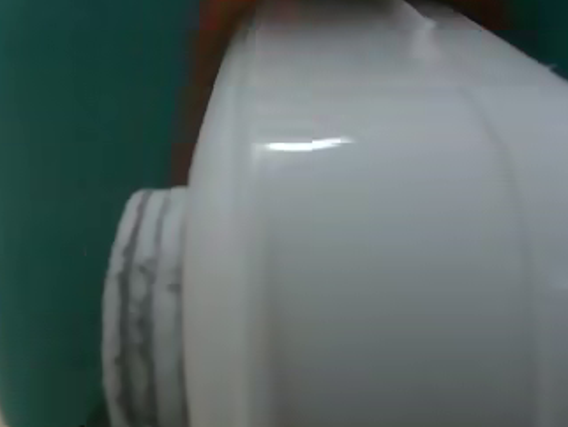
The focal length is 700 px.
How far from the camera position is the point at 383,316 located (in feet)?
0.199

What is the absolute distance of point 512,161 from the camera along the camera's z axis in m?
0.067

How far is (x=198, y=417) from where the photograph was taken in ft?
0.203

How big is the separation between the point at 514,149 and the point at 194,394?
1.50 inches

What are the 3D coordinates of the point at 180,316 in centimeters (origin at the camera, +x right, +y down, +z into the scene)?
(-1.0, 1.0, 6.4)

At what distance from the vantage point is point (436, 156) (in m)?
0.068

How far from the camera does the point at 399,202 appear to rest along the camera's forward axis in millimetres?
64

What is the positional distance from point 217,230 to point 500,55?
32 mm

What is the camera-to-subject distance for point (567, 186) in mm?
66

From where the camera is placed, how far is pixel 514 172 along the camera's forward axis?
66mm

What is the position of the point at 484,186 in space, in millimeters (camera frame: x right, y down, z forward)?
(19, -3, 66)

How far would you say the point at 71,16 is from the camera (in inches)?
2.71

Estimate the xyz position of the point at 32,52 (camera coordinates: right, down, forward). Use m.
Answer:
(-0.026, -0.017, 0.071)

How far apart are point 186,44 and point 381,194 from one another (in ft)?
0.083

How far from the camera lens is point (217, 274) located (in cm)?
6.1

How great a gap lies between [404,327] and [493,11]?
3.8cm

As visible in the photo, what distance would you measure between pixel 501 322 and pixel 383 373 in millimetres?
11
